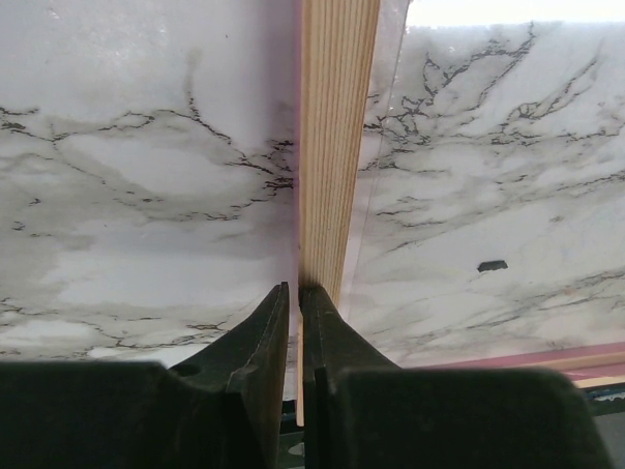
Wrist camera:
Check whether the distance from the camera to the point at (280, 55) is below 10 in.
[A] No [B] Yes
[B]
Check whether the distance from the camera to the point at (435, 27) is below 3 in.
[A] No [B] Yes
[A]
Check whether the distance from the camera to the point at (617, 24) is below 2 in.
[A] No [B] Yes
[A]
Check whether the distance from the camera to the point at (362, 41) is below 2.7 in.
[A] No [B] Yes
[A]
Check whether the distance from the camera to the point at (373, 67) is below 3 in.
[A] No [B] Yes
[A]
Check whether the distance from the camera to the point at (150, 463) is below 2 in.
[A] Yes [B] No
[A]
